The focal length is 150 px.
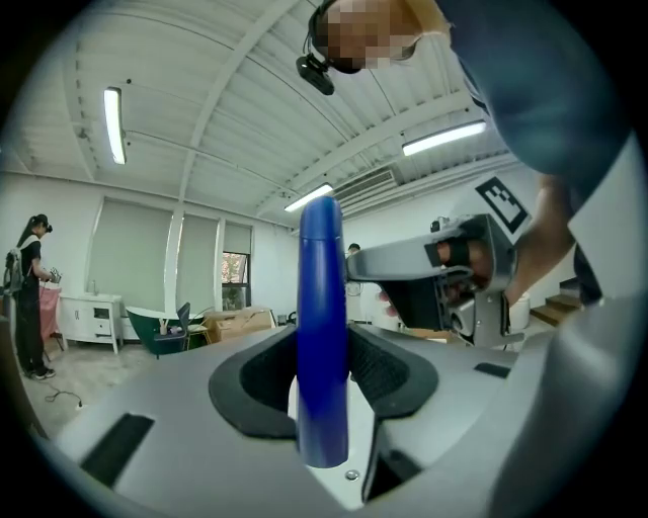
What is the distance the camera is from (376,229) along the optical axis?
3.122 m

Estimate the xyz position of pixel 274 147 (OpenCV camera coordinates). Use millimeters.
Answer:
(-634, -1476, 1766)

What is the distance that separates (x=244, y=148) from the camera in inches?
66.38

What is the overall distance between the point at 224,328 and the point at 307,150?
2.713 meters

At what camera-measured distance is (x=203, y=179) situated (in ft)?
6.792

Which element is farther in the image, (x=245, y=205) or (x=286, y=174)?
(x=245, y=205)

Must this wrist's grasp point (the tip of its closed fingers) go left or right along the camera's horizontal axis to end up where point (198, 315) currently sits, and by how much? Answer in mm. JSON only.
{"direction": "left", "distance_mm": 2028}

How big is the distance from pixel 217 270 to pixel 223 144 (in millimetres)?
2325

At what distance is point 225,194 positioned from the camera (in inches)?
104.00

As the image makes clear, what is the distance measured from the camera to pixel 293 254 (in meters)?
4.318

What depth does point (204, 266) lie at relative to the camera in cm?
263.3

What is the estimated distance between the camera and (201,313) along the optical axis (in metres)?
2.225

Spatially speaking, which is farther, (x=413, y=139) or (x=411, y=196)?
(x=411, y=196)

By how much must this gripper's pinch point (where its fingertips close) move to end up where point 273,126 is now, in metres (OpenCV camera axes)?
(-0.577, -1.592, 1.344)

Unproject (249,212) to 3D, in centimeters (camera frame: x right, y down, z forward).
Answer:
(-165.8, -98.7, 325.4)

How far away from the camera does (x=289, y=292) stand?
3.972m

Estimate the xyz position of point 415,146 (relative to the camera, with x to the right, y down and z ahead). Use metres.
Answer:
(1.125, -1.317, 1.424)

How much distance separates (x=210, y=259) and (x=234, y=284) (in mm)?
796

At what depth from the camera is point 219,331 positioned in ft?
5.703

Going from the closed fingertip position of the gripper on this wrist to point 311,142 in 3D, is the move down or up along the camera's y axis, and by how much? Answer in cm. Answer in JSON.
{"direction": "up", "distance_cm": 156.7}

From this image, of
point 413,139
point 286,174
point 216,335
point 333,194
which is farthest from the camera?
point 333,194

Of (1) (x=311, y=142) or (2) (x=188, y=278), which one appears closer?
(1) (x=311, y=142)

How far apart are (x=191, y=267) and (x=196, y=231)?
29.42 inches

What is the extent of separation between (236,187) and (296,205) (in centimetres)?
119.3

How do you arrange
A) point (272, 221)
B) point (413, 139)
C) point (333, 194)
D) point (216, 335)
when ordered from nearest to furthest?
point (413, 139) < point (216, 335) < point (333, 194) < point (272, 221)

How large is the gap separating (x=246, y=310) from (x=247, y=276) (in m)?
1.390

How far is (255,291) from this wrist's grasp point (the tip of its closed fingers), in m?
3.674
